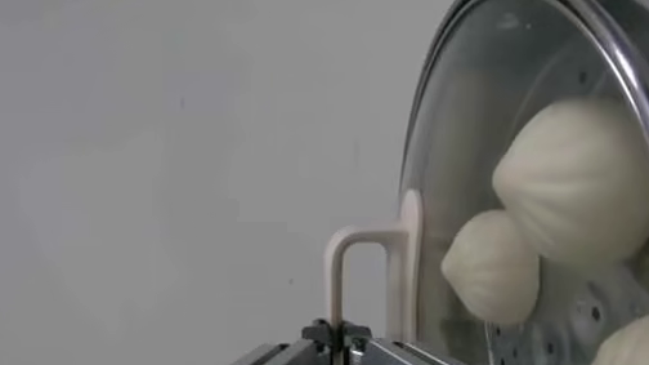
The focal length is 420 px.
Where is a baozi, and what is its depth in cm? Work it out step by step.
Location: (491, 263)
Edges: (462, 229), (527, 315)
Size in the image = sqrt((527 - 462)^2 + (315 - 229)^2) = 108 px
Real size: about 6.9 cm
Depth = focal length * real size / size in the image = 420 * 6.9 / 108 = 26.8 cm
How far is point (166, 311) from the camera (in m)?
0.560
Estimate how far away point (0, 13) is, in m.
0.502
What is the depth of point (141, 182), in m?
0.533
